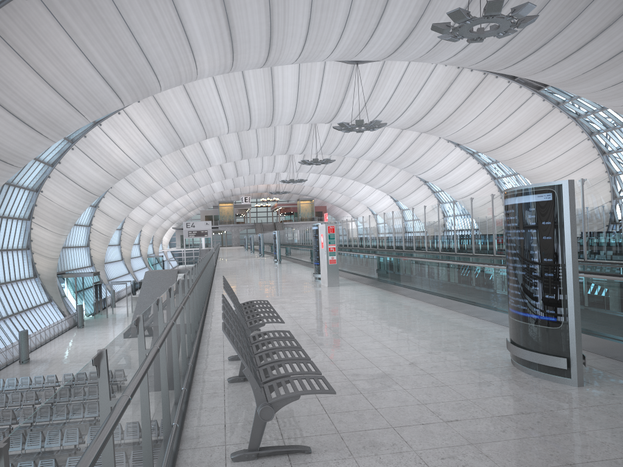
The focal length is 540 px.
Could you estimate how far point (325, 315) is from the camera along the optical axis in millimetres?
9913

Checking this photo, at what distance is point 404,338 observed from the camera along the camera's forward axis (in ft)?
24.5

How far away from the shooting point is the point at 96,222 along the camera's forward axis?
5941 cm

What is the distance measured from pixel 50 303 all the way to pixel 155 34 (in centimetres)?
2804

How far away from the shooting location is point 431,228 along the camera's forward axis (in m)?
15.0

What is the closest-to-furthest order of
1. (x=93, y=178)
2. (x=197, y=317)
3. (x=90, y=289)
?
(x=197, y=317), (x=93, y=178), (x=90, y=289)

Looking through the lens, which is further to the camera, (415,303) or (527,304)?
(415,303)

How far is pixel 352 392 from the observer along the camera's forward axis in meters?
5.02

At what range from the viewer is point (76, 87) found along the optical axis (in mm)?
24731

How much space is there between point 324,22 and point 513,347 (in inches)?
947

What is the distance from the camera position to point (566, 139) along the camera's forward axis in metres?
46.4

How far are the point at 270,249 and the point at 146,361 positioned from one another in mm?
45022

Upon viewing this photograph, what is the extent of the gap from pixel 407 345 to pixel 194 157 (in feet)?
184

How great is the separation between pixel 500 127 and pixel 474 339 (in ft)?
143

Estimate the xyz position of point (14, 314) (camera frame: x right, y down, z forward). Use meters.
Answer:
(-19.57, 5.36, 35.59)

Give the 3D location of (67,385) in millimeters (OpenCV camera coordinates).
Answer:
(-740, 460, 1635)

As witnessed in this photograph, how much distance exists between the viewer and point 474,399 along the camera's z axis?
184 inches

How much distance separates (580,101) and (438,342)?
41.8 m

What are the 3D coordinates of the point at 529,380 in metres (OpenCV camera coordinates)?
(2.08, 1.41, 5.17)

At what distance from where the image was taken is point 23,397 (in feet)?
68.7

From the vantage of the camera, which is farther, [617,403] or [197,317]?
[197,317]

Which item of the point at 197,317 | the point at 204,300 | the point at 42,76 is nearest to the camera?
the point at 197,317
